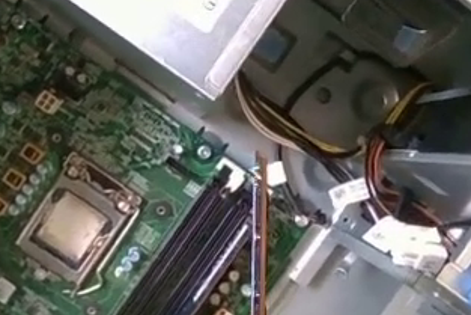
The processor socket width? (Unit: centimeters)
About 4.8 centimetres.
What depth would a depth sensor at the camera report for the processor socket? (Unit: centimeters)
About 35.2 centimetres.
